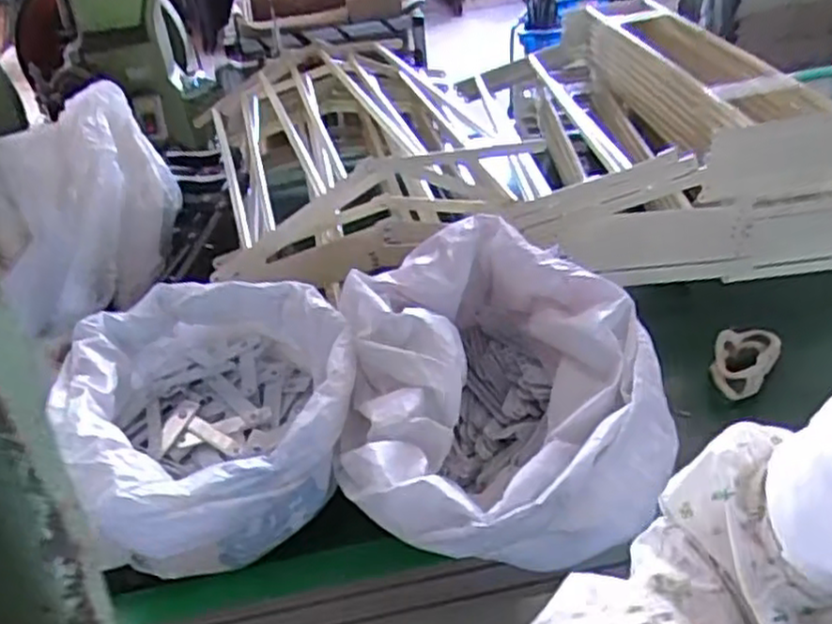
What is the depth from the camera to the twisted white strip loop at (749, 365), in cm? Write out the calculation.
Edge pixels: (710, 365), (775, 365)
Real span across the line of sight ≈ 7.4 cm
Span in pixels = 775 - 710 = 65 px
Focal length ≈ 750 px
Depth = focal length · real span / span in pixels = 750 · 7.4 / 65 = 85.4 cm
